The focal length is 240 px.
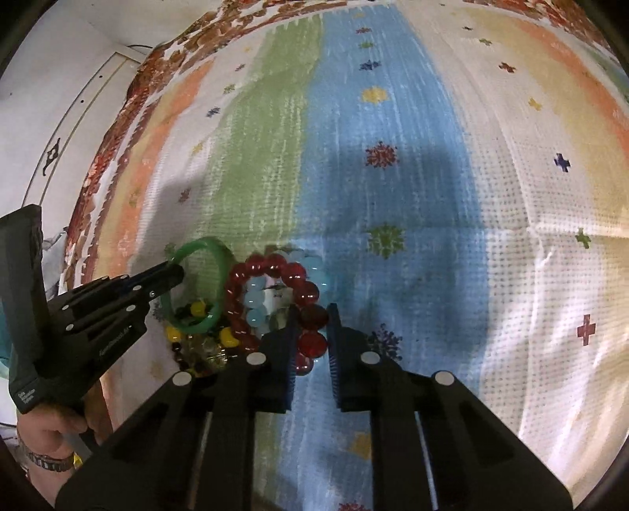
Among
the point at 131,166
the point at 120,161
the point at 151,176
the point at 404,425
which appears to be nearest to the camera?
the point at 404,425

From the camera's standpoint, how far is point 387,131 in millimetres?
146

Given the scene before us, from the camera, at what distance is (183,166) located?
23.0 centimetres

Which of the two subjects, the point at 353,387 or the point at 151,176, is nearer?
the point at 353,387

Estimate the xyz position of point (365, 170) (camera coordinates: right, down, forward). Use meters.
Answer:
(0.033, -0.054, 0.145)

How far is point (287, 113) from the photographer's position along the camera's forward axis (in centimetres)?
18.8

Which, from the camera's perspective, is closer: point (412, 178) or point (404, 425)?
point (404, 425)

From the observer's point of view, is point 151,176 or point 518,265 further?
point 151,176

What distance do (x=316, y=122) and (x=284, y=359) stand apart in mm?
170

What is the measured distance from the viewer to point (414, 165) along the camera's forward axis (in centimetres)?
13.3

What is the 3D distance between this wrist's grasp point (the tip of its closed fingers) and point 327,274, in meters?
0.027

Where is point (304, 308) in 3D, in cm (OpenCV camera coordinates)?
(-0.5, 2.7, 11.7)

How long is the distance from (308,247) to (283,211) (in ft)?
0.109

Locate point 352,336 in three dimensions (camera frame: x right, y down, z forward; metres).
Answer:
(0.015, 0.032, 0.091)

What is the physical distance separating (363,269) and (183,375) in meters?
0.101

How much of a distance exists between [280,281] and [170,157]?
245 millimetres

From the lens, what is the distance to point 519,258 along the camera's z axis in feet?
0.317

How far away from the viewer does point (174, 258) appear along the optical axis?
18.4cm

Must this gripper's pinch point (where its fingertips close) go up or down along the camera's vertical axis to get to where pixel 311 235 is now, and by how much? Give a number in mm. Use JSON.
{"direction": "up", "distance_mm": 48}

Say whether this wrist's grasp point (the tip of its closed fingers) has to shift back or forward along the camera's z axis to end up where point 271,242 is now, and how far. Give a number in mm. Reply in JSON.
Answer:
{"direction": "forward", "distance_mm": 28}

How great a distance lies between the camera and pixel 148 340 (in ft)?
0.599

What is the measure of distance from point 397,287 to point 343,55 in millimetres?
241

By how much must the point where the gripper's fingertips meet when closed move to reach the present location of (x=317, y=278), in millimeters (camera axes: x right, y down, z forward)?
(0, -24, 0)

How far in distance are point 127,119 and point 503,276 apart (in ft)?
2.742

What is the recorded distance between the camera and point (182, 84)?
351mm

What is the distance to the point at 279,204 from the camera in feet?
0.534

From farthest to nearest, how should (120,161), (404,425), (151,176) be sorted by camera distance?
(120,161) > (151,176) > (404,425)
